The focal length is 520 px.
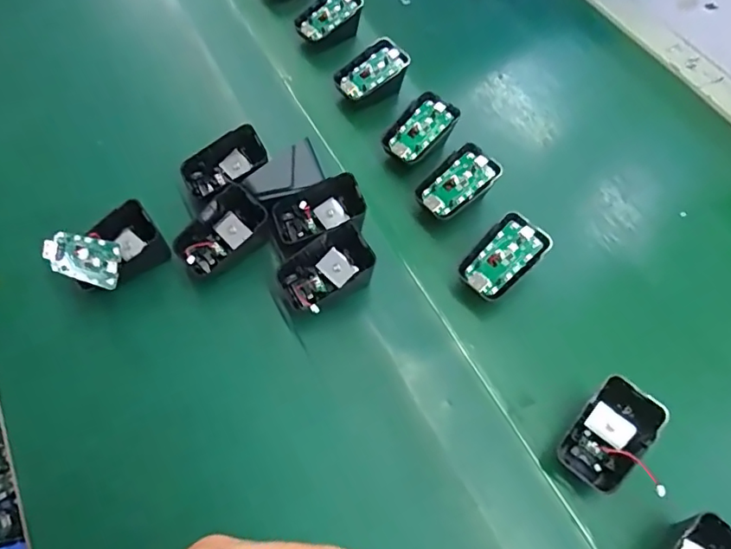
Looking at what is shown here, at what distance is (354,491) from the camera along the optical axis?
0.34 meters

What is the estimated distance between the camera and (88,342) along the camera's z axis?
378 millimetres

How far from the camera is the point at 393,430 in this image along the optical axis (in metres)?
0.36

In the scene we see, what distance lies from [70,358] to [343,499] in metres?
0.21

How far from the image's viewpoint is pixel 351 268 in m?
0.38

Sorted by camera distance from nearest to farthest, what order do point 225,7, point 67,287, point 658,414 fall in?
point 658,414 → point 67,287 → point 225,7

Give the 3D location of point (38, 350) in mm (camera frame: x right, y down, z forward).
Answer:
(-231, 53, 369)

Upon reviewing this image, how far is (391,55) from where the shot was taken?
507mm

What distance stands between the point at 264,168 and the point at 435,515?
274 mm

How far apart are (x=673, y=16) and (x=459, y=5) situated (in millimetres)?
277

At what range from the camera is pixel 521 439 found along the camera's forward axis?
0.35m

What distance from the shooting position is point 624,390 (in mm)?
342

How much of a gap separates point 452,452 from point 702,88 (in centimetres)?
50.4

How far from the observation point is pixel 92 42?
1.706ft

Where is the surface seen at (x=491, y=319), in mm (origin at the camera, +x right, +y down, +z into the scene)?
(183, 66, 756)

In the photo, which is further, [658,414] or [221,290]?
[221,290]

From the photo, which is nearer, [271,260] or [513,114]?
[271,260]

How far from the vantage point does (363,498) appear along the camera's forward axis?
1.122 ft

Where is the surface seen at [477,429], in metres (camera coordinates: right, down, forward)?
(0.075, 0.105, 0.353)

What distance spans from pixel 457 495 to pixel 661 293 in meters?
0.48

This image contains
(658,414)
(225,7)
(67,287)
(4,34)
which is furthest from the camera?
(225,7)

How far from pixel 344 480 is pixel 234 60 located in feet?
1.61

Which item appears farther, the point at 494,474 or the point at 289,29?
the point at 289,29
